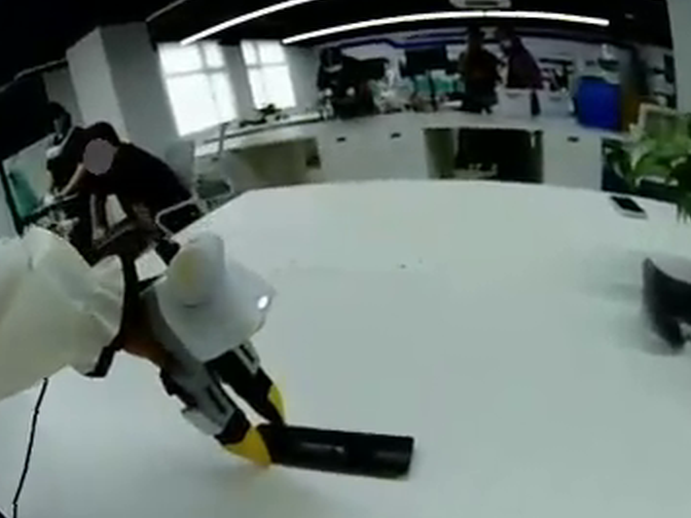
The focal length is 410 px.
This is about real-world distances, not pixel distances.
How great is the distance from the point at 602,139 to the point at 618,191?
32.6cm

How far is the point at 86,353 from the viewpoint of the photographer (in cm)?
23.1

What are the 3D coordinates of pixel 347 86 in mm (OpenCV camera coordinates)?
(35, -1434, 3190)

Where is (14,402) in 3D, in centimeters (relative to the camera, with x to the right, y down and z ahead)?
(-53.2, 19.7, 47.3)

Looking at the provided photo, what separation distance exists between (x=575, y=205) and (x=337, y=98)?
8.792ft

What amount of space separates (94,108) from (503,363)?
3.873 metres

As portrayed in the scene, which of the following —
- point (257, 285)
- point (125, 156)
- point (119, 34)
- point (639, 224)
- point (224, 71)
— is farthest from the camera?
point (224, 71)

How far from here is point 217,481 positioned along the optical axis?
316mm

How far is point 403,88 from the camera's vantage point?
148.47 inches

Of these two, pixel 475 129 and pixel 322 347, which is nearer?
pixel 322 347

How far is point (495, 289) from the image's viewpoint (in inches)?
21.90

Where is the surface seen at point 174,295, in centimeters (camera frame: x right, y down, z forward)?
(-10.4, 1.9, 23.5)

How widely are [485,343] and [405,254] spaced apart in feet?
0.906

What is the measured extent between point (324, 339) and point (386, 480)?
22.5 centimetres

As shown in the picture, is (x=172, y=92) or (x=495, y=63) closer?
(x=495, y=63)

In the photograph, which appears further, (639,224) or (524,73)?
(524,73)

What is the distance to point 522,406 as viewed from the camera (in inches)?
13.90

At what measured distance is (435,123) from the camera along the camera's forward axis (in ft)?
8.254

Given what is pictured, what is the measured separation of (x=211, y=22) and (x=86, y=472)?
4.684m

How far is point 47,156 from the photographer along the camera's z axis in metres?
2.088

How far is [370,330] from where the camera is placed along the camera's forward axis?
19.97 inches

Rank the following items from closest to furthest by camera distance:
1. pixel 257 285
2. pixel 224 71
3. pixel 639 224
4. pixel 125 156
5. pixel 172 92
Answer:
1. pixel 257 285
2. pixel 639 224
3. pixel 125 156
4. pixel 172 92
5. pixel 224 71

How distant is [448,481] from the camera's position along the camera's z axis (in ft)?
0.949
